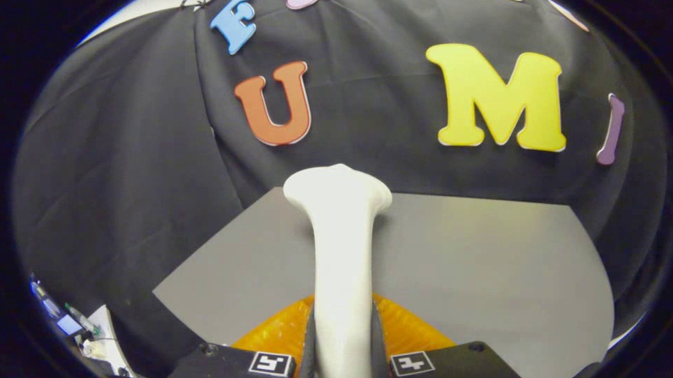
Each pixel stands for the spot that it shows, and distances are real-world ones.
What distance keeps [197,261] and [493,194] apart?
26.93 inches

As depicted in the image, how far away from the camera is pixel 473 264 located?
17.8 centimetres

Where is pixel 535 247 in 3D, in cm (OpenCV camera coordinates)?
(22.6, 7.0, 17.0)

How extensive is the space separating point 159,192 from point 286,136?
475 mm

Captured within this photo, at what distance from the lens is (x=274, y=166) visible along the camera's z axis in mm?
687

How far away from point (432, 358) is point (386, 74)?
1.825 ft

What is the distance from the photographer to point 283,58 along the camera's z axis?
19.64 inches

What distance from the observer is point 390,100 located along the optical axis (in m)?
0.483

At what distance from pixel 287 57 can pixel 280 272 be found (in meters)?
0.586

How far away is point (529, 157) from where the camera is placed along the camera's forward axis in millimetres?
418

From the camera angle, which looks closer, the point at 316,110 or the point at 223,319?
the point at 223,319

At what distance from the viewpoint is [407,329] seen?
8.6cm

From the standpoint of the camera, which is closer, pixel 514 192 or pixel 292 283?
pixel 292 283

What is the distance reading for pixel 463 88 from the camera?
1.331ft

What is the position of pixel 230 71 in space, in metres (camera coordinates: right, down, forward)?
(-0.340, -0.441, 0.563)

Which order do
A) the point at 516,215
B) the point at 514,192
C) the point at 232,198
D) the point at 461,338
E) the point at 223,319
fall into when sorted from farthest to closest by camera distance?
the point at 232,198, the point at 514,192, the point at 516,215, the point at 223,319, the point at 461,338

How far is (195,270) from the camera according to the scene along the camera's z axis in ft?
0.748
